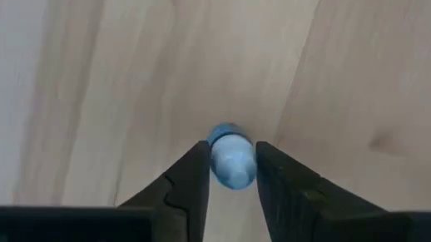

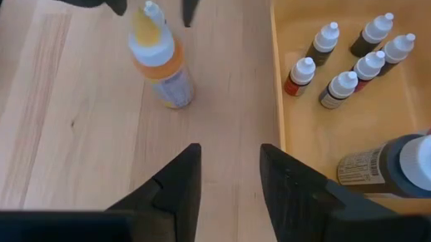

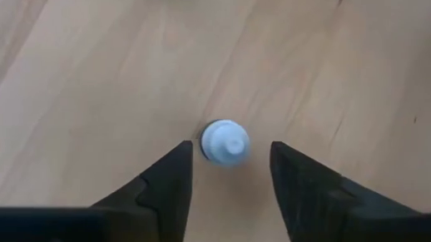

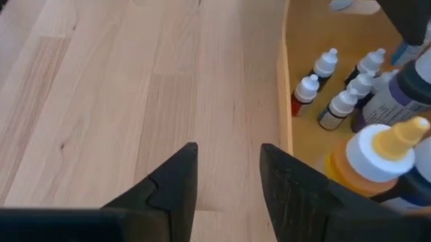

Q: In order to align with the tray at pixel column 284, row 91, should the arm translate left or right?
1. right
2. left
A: 1. right
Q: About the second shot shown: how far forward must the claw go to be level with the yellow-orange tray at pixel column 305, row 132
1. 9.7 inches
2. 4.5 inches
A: 2. 4.5 inches
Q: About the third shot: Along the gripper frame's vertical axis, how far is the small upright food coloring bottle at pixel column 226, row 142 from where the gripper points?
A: up 0.2 inches
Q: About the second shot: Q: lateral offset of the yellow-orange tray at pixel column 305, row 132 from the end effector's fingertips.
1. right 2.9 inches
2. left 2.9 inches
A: 1. right 2.9 inches
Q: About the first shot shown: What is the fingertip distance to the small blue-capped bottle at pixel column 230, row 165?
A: 0.6 inches
